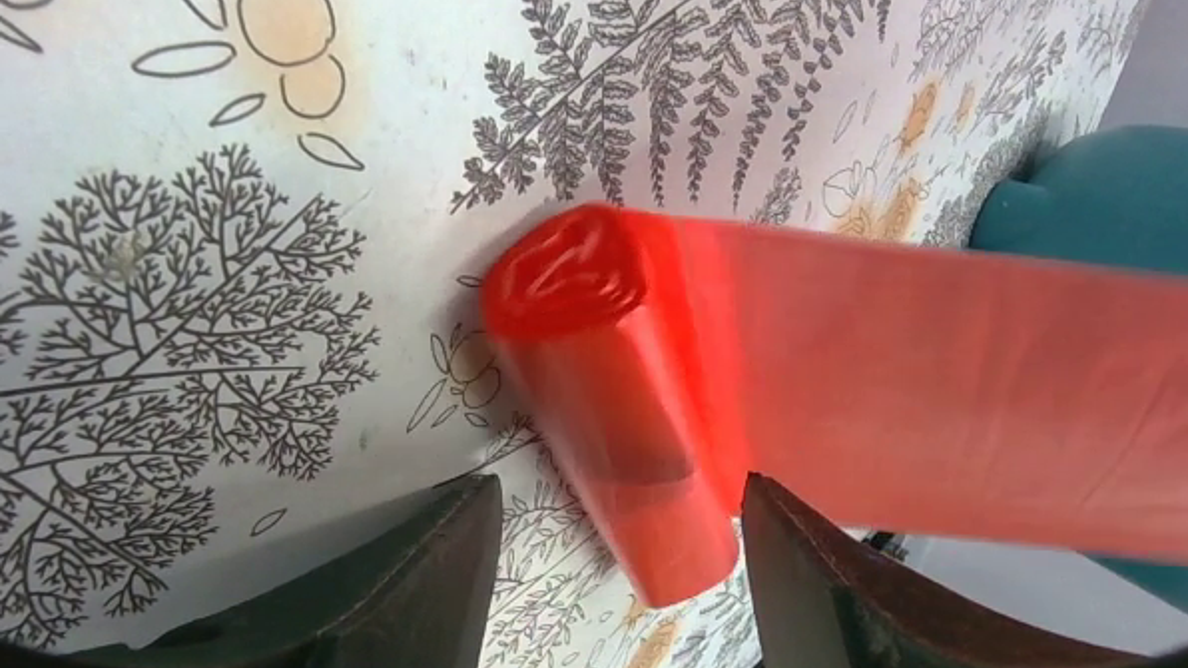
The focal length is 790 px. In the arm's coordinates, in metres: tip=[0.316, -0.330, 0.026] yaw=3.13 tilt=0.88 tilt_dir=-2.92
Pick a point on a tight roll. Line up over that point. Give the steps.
Tight roll: pixel (608, 421)
Going straight down, the gripper lands at: (600, 483)
Offset right in the image ~ 0.000 m
Offset up in the image ~ 0.019 m
Image right, in the arm's axes = (cos(yaw), sin(yaw)) = (cos(3.13), sin(3.13)) = (-1.000, 0.012)
Image up, in the arm's axes = (-sin(yaw), cos(yaw)) = (-0.012, -1.000)
Move = offset right * image right + offset up * image up = 0.000 * (-1.000, 0.012) + 0.019 * (-0.012, -1.000) = (0.000, -0.019) m
New position = tip + move = (0.316, -0.330) + (0.000, -0.019) = (0.316, -0.349) m
Length of the move = sqrt(0.000**2 + (-0.019)**2) = 0.019 m
Lined up to begin with (within 0.02 m)? 0.019 < 0.02, so yes
